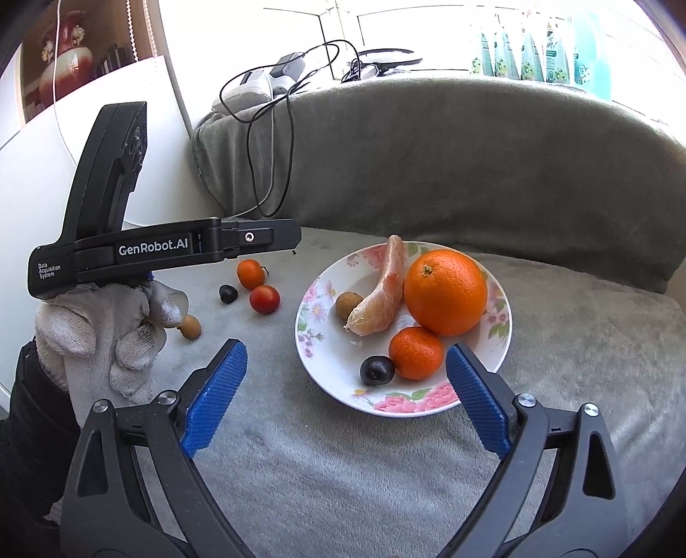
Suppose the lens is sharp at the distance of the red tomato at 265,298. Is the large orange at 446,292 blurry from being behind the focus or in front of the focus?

In front of the focus.

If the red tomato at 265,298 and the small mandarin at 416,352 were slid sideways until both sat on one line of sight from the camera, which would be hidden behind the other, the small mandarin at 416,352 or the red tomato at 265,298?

The red tomato.

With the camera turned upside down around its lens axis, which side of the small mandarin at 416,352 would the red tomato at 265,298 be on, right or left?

Right.

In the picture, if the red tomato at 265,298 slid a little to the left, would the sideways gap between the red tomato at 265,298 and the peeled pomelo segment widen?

Yes.

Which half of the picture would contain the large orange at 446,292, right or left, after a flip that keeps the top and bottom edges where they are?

Left.

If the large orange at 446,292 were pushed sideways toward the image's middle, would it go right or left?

Left.

